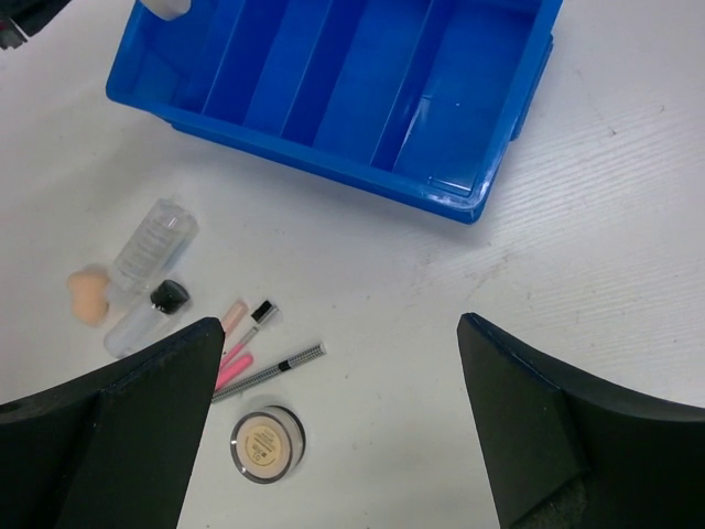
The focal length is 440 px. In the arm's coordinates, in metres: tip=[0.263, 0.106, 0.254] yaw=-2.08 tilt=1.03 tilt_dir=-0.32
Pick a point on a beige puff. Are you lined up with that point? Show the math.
Beige puff: pixel (86, 285)
Spot straight below the gripper: (434, 323)
Gap right in the image: about -0.348 m
Gap up in the image: about 0.042 m
Image right, in the arm's axes = (cos(yaw), sin(yaw)) = (cos(-2.08), sin(-2.08)) = (-0.487, -0.873)
Image up, in the arm's axes = (-sin(yaw), cos(yaw)) = (0.873, -0.487)
Move = gap right * image right + gap up * image up = -0.348 * (-0.487, -0.873) + 0.042 * (0.873, -0.487) = (0.206, 0.283) m
Target = tip + move = (0.263, 0.106) + (0.206, 0.283) = (0.469, 0.389) m
Distance to move = sqrt(0.206^2 + 0.283^2) = 0.350 m
Lined up (within 0.02 m)? 0.350 >= 0.02, so no
